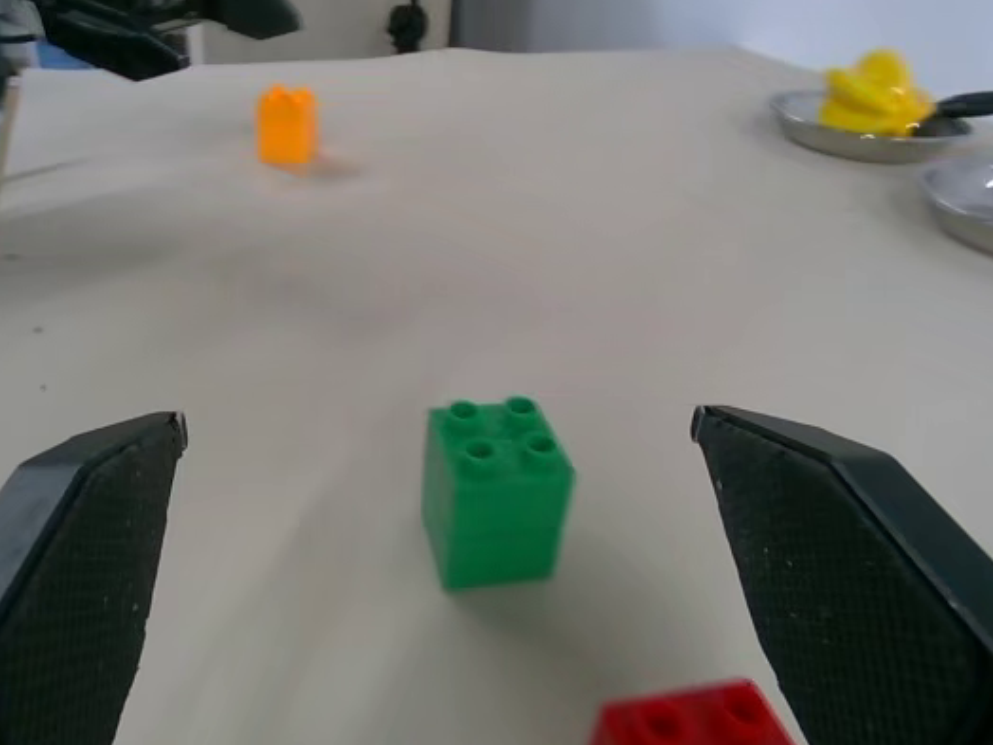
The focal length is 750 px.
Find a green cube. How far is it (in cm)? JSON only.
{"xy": [499, 471], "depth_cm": 18.8}
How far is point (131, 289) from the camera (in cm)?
33.9
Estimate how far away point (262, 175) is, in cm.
46.8
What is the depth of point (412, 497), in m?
0.238
